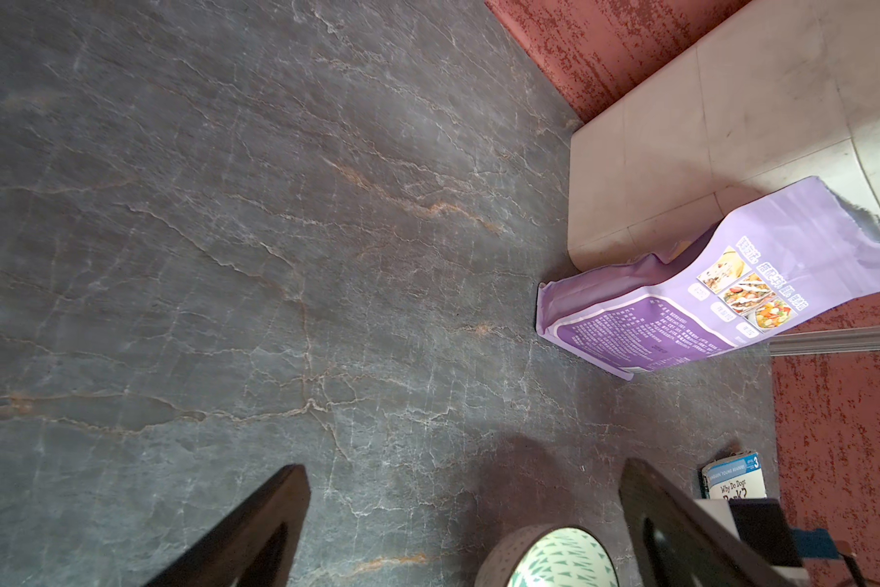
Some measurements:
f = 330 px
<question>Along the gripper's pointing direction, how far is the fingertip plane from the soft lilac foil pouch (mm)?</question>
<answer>158 mm.</answer>
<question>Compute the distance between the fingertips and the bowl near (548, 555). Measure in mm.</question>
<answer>197 mm.</answer>
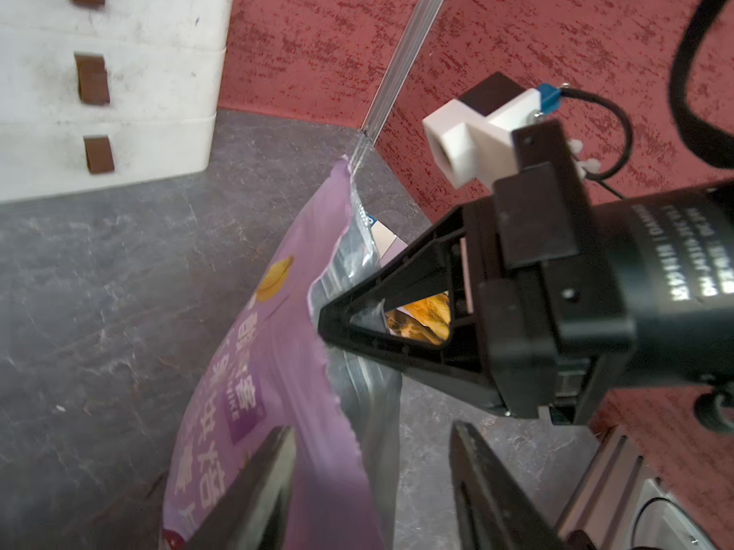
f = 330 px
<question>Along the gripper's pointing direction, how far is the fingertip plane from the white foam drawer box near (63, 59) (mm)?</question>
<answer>248 mm.</answer>
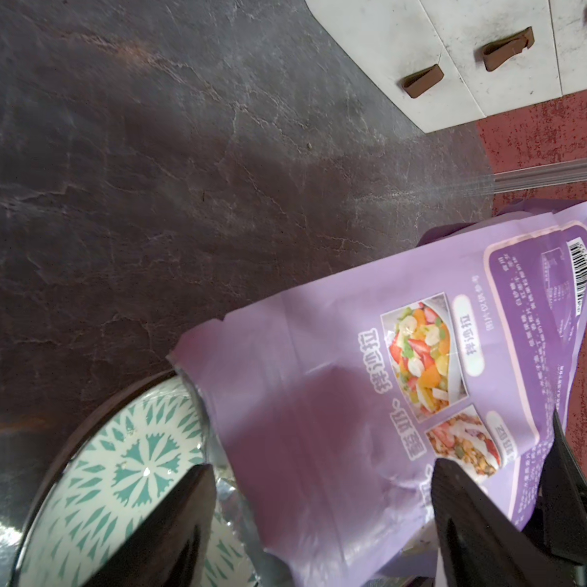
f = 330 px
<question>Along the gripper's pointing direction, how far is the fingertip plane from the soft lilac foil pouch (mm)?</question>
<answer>22 mm.</answer>
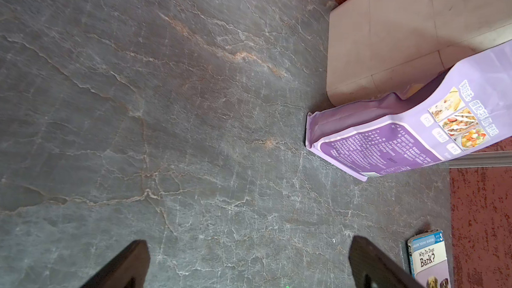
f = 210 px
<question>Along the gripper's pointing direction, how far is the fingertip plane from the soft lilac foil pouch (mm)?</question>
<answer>143 mm.</answer>
